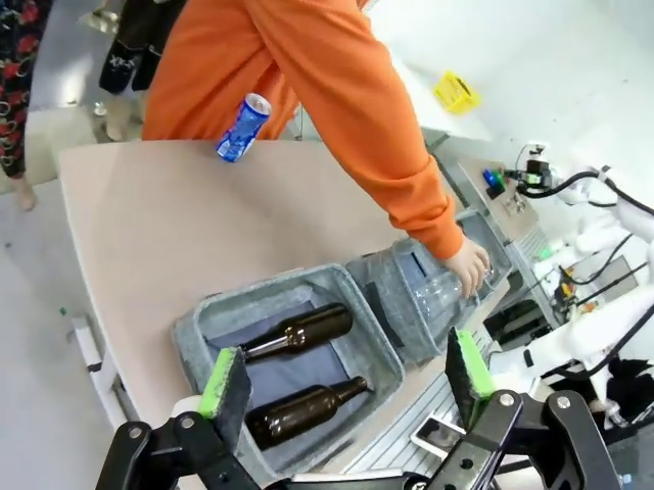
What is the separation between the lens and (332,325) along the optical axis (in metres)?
0.540

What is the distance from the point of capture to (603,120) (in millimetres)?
2548

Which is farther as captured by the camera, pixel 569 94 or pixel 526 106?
pixel 526 106

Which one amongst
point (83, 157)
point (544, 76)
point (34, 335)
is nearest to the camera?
point (83, 157)

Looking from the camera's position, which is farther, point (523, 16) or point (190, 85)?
point (523, 16)

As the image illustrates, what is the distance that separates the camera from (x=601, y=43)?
7.646 feet

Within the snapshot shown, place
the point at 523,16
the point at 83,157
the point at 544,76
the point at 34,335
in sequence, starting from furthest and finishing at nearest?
the point at 544,76 > the point at 523,16 > the point at 34,335 > the point at 83,157

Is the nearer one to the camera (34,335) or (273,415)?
(273,415)

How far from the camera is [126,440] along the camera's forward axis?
8.5cm

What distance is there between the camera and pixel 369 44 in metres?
0.438

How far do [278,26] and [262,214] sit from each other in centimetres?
32.2

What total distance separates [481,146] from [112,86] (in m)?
3.239

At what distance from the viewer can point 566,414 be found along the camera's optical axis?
0.081 meters

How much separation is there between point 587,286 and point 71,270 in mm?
2853

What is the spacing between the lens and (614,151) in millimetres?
2542

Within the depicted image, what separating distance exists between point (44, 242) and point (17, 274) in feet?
0.553

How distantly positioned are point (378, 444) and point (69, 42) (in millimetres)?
2446

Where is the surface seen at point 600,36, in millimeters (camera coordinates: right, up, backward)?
(2504, 1978, -2310)

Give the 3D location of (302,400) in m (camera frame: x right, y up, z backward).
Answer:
(-0.032, -0.191, -0.445)

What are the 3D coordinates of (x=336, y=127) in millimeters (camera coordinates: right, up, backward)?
(12, 172, -496)

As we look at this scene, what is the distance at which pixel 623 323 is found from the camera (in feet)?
2.460

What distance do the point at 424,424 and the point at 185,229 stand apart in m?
0.680

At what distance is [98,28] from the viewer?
67.81 inches
